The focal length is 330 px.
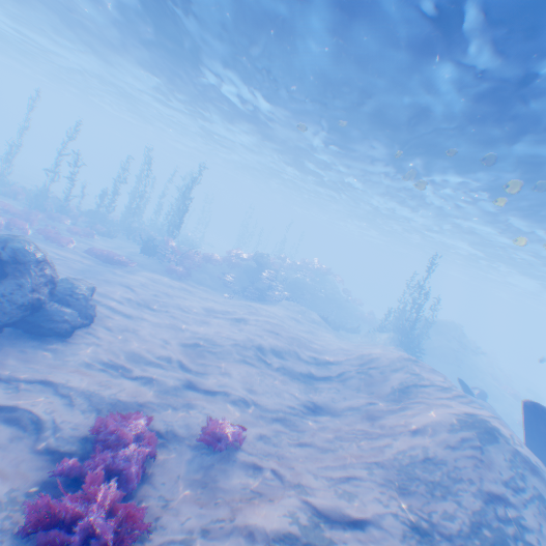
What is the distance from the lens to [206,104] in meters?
25.8

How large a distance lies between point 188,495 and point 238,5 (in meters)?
15.1

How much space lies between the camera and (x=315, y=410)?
11.4 m

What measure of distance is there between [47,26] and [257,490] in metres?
32.6

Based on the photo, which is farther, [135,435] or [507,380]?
[507,380]

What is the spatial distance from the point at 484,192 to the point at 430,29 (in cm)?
1290

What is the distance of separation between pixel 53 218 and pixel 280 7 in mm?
20361

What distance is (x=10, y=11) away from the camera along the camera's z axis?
24.1 meters

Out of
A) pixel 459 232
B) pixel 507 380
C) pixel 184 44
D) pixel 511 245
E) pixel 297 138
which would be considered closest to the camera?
pixel 184 44

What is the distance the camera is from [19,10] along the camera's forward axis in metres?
23.1

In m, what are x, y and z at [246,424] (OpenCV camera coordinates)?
(-0.74, 4.15, 9.30)

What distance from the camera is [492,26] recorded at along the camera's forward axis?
27.2 feet

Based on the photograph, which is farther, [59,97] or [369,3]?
[59,97]

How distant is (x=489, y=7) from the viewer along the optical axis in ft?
25.7

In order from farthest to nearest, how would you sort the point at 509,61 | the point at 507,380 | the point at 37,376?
the point at 507,380, the point at 509,61, the point at 37,376

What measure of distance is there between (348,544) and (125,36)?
25.2m

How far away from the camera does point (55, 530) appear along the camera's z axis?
4909 mm

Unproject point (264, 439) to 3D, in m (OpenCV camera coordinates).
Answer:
(-0.21, 4.28, 8.72)

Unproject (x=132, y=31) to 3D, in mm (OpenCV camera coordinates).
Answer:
(-7972, -13666, 18250)

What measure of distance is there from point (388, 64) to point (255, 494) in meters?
13.5

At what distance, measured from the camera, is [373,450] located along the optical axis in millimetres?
8582

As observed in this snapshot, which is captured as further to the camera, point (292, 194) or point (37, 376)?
point (292, 194)

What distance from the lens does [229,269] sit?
90.0 feet
